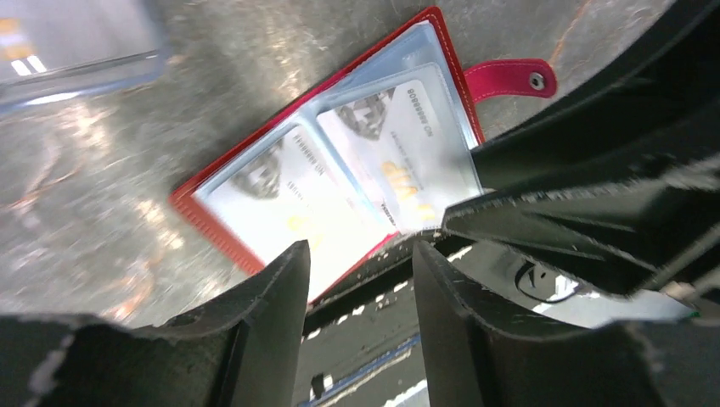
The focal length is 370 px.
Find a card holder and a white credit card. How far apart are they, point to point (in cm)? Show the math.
Card holder: at (345, 177), depth ≈ 19.3 cm
White credit card: at (281, 203), depth ≈ 18.4 cm
Offset in the image plane ≈ 3.5 cm
Depth offset = 19.3 - 18.4 = 0.9 cm
Total distance = sqrt(offset in the image plane^2 + depth offset^2) = sqrt(3.5^2 + 0.9^2) = 3.6 cm
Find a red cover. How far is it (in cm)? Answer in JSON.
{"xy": [488, 86], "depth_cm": 20.9}
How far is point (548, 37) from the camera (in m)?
0.222
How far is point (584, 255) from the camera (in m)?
0.156
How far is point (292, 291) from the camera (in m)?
0.111
